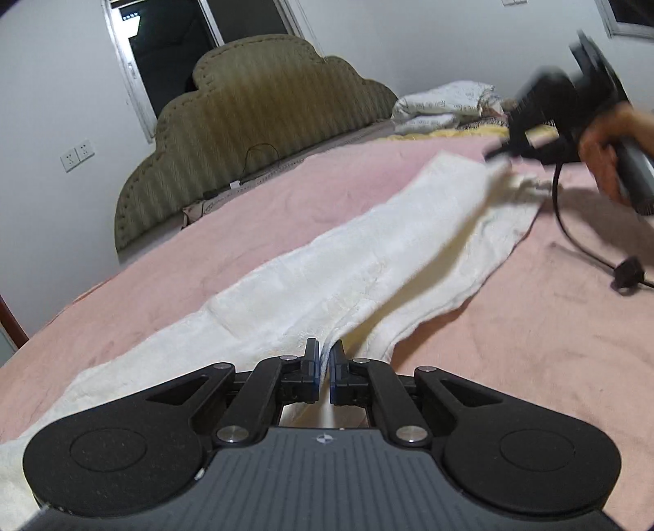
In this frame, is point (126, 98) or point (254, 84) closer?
point (126, 98)

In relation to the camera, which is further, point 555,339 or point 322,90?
point 322,90

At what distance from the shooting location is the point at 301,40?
5.153ft

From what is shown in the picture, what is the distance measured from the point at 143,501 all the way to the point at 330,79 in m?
2.14

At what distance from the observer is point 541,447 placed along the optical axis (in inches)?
1.81

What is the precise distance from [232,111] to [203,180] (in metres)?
0.42

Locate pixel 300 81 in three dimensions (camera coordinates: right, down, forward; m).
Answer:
(-0.157, -1.185, 1.615)

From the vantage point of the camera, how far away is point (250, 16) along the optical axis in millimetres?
1405

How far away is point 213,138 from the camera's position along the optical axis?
4.638ft

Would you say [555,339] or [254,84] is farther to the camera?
[254,84]

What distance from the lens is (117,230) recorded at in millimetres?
1236

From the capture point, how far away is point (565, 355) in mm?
139

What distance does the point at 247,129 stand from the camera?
1506 millimetres

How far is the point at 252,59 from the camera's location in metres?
1.43

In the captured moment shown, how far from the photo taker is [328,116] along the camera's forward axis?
1.77 m

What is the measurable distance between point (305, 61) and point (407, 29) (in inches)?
33.48

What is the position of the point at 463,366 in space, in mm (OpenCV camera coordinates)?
(86, 59, 170)

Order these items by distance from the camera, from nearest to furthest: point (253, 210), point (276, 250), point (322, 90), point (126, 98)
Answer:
point (276, 250), point (253, 210), point (126, 98), point (322, 90)

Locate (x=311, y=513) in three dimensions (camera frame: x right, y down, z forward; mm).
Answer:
(-2, 40, 39)

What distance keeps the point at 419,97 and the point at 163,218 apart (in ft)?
4.28

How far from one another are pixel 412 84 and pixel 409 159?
1937 millimetres

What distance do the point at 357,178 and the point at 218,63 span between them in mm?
1427

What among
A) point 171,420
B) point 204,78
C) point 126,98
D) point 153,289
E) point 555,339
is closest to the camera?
point 171,420
